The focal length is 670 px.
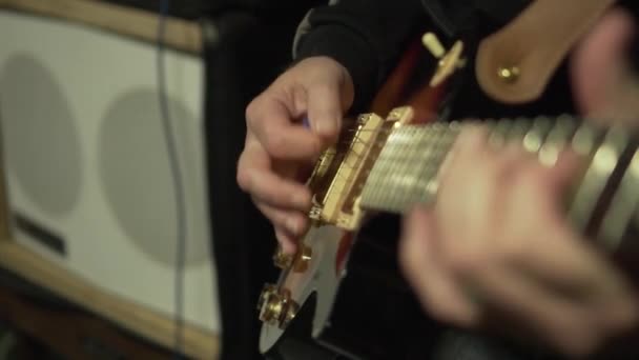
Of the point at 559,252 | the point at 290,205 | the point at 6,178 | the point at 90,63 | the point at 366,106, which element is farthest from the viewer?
the point at 6,178

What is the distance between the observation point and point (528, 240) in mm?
270

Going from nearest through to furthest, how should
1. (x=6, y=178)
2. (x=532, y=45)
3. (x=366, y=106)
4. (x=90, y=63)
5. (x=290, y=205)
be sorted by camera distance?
(x=532, y=45)
(x=290, y=205)
(x=366, y=106)
(x=90, y=63)
(x=6, y=178)

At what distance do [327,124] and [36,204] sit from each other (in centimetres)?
79

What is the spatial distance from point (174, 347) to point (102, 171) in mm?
294

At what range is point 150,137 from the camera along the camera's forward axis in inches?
37.0

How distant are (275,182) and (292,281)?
0.38 feet

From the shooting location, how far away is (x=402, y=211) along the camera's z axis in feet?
1.39

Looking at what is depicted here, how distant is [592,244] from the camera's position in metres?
0.27

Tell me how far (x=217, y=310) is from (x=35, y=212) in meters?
0.39

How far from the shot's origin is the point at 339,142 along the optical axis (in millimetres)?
551

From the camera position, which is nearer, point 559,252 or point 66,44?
point 559,252

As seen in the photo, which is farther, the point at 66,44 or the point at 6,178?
the point at 6,178

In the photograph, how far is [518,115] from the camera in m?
0.48

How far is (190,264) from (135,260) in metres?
0.11

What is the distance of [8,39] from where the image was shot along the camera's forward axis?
40.2 inches

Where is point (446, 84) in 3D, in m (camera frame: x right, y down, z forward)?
(0.11, -0.08, 0.57)

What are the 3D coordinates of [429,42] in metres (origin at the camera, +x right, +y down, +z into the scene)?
(0.10, -0.13, 0.62)

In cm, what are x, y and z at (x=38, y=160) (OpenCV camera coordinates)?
(-46, -3, 109)

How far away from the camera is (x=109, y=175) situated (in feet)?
3.30

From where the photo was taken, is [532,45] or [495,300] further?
[532,45]

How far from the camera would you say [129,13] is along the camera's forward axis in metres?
0.88

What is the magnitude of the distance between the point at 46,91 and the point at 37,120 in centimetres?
7
